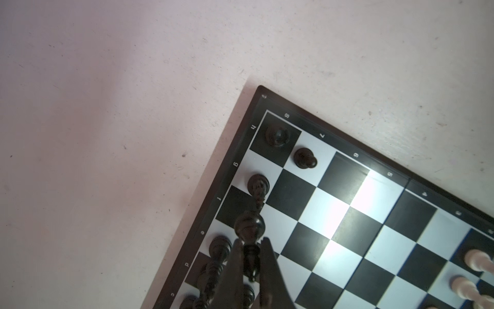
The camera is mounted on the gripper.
1. What's the grasp width for the black pawn seen at column 306, row 161 in millimeters? A rough figure will do.
15 mm
2. What's the spatial distance between the black pawn seen at column 306, row 161 and the board seen at column 373, row 236 in millimeters? A rough figure will do.
90 mm
